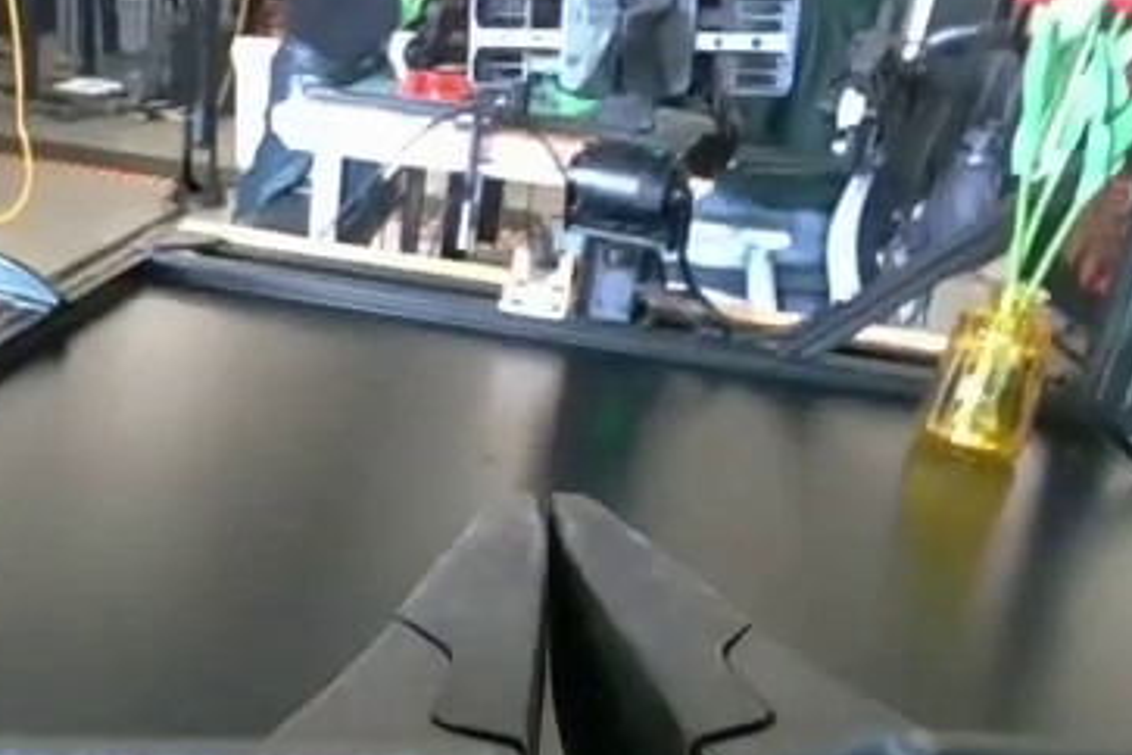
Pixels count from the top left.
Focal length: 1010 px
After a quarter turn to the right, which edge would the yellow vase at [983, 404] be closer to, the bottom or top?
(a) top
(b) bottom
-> b
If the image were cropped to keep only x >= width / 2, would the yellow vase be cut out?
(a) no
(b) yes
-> a
